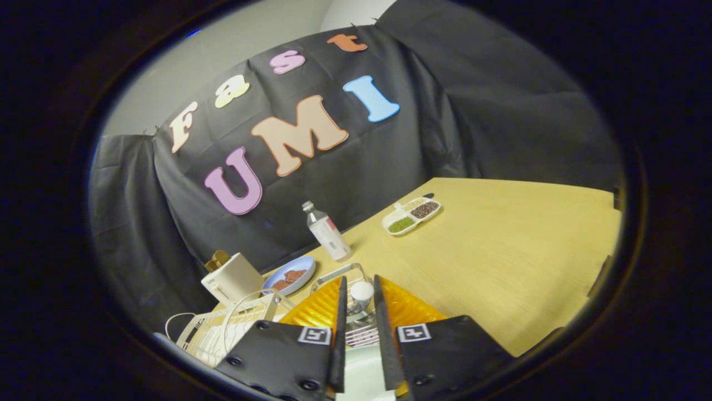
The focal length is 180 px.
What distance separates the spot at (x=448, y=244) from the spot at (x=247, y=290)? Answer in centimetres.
53.6 cm.

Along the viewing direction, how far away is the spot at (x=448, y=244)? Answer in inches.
11.7 in.

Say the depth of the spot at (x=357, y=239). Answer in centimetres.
53.3 cm.

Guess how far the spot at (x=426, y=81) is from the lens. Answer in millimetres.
625 mm.

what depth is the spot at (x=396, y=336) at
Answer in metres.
0.061 m.

